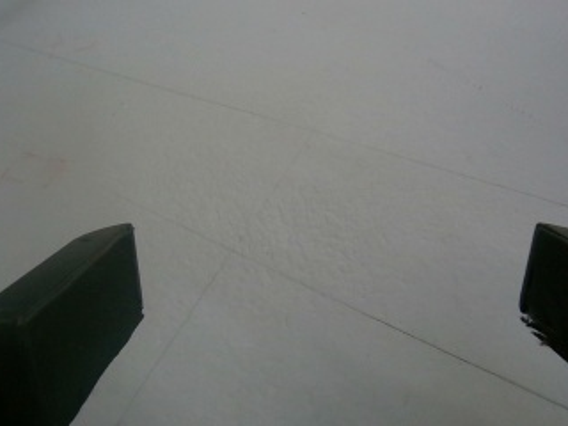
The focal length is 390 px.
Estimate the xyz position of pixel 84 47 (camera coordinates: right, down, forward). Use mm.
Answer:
(-179, -149, 349)

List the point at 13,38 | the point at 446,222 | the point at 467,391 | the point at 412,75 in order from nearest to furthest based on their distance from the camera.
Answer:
the point at 467,391
the point at 446,222
the point at 412,75
the point at 13,38

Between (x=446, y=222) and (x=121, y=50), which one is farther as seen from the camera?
(x=121, y=50)

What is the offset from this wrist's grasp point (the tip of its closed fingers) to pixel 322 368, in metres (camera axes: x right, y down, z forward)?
(0.005, 0.063, 0.059)

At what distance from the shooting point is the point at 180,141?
0.862 ft

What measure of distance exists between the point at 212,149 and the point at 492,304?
0.600 ft

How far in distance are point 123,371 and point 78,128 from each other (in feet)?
0.618

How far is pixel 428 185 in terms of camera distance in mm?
210

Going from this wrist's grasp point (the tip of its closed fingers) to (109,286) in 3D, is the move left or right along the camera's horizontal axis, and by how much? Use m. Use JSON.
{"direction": "left", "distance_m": 0.047}

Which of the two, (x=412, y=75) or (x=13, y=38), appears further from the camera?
(x=13, y=38)

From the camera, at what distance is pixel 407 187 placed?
0.212 metres

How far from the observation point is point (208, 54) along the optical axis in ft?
1.017

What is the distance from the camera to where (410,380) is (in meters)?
0.161

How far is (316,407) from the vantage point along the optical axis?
163mm

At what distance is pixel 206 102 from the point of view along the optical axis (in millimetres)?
279

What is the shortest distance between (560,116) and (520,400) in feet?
0.532

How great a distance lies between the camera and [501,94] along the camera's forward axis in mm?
235

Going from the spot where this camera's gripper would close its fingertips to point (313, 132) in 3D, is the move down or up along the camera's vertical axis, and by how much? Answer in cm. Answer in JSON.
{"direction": "up", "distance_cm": 5.8}

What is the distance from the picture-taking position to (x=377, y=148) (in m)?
0.230

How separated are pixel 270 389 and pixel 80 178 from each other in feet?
0.618

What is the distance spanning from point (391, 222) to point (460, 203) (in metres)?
0.038

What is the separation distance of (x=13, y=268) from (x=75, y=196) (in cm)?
5.5

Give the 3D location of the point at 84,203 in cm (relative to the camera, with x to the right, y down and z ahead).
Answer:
(-12.7, -0.6, 24.8)

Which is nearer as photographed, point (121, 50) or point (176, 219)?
point (176, 219)

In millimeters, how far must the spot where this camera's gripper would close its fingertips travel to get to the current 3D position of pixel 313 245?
92

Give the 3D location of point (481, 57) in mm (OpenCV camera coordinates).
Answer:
(134, -105, 256)

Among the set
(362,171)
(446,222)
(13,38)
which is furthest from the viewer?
(13,38)
